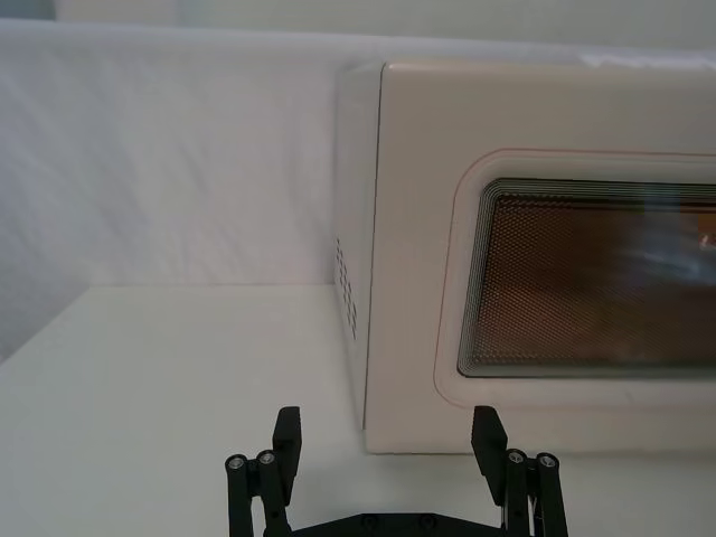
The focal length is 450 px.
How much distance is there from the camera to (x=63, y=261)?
53.2cm

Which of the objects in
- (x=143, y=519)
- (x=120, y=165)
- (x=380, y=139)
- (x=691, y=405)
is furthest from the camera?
(x=120, y=165)

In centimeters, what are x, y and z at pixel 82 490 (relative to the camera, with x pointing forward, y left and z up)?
(27.9, 17.8, -14.1)

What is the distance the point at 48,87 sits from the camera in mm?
455

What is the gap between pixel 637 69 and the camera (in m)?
0.22

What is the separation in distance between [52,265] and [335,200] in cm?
35.2

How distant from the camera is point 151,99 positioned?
46.9cm

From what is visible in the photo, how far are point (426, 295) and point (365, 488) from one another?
0.453ft

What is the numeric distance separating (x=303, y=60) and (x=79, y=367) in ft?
1.21

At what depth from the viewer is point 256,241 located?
55.0 cm

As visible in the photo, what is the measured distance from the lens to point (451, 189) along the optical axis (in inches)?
8.86

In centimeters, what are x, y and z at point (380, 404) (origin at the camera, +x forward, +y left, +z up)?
(27.5, -1.2, -8.4)

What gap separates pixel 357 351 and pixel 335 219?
0.24 metres

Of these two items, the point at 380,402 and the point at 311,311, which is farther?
the point at 311,311

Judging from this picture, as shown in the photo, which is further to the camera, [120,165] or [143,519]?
[120,165]

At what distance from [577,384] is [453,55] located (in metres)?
0.37

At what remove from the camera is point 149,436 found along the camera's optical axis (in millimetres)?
323

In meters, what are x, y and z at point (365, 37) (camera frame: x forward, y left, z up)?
(0.472, -0.003, 0.247)

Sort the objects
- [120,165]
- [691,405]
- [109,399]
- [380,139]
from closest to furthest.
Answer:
1. [380,139]
2. [691,405]
3. [109,399]
4. [120,165]

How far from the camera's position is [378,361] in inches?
10.32

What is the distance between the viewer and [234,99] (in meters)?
0.48

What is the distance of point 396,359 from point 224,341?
24.1cm

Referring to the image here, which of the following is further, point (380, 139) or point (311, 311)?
point (311, 311)
